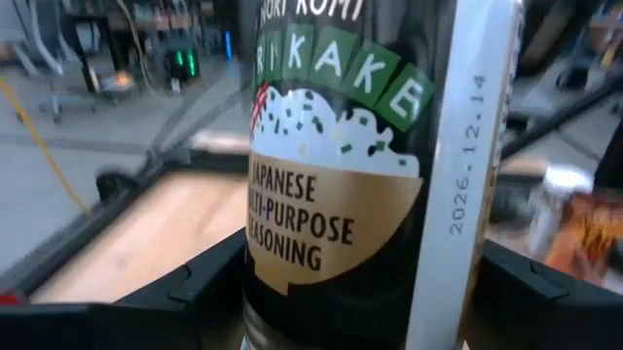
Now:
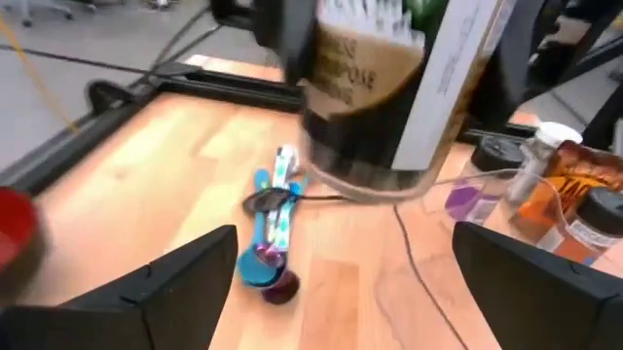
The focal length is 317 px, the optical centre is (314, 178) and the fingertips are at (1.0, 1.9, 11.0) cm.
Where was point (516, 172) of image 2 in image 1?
[529, 227]
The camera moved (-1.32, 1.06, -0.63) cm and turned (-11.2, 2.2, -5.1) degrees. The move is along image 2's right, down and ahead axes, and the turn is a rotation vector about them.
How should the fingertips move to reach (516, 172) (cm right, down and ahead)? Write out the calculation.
Same point in image 1: (529, 227)
Lens distortion: small
Without the rotation = (529, 227) rotated by (11.2, -2.2, 5.1) degrees = (506, 182)
Disparity in x = 506 - 516 = -10 px
Pixels from centre = 506 - 314 = 192 px
Depth = (focal length · move right - pixels from centre · move ahead) / disparity = (317 · (-1.32) - 192 · (-0.63)) / (-10) = (-418.44 - (-120.96)) / (-10) = -297.48 / (-10) = 29.7 cm
Right of the camera ≈ 19.2 cm
Down from the camera ≈ -0.5 cm
From the fingertips = (right, down, depth) - fingertips = (19.2, -0.5, 29.7) - (1.0, 1.9, 11.0) = (18.2, -2.4, 18.7) cm
Between the fingers? no
